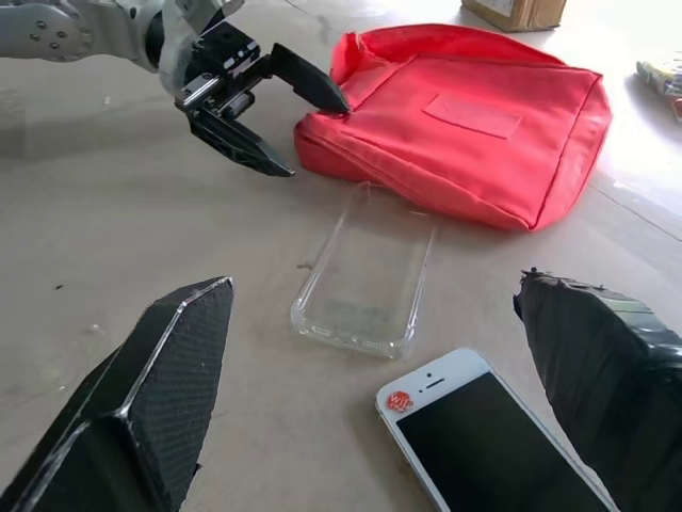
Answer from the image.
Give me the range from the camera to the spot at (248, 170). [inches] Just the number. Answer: 12.3
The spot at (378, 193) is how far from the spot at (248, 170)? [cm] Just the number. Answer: 9.8
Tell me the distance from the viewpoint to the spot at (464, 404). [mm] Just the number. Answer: 178
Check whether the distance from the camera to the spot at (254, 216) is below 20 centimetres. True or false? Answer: false
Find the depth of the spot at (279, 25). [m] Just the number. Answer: 0.524
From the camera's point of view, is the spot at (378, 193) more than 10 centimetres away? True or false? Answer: true
